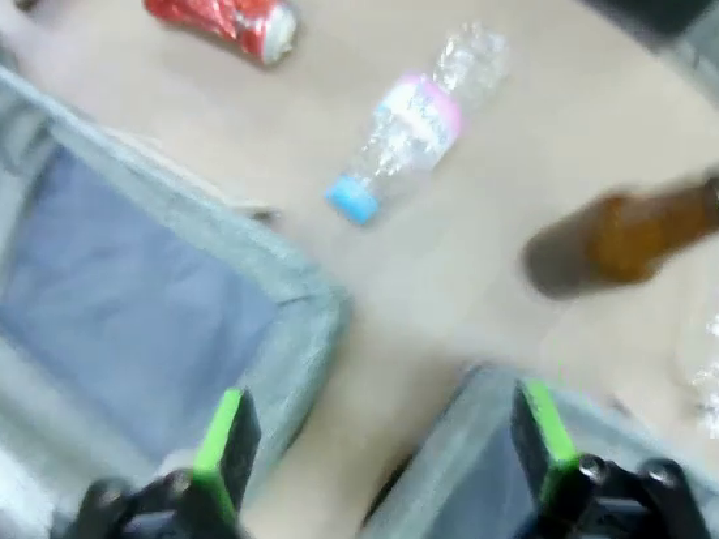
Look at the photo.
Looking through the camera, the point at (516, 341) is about 0.313 m away.
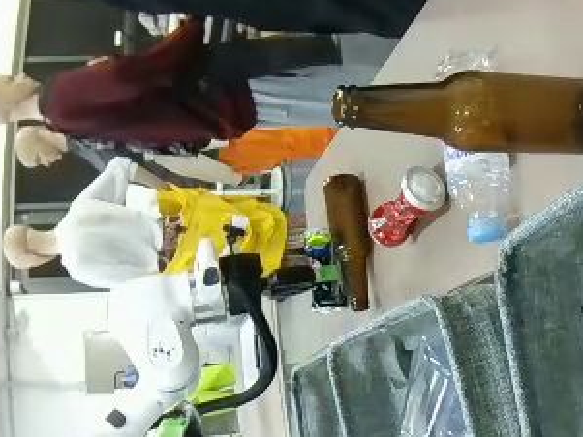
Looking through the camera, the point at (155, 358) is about 1.004 m away.
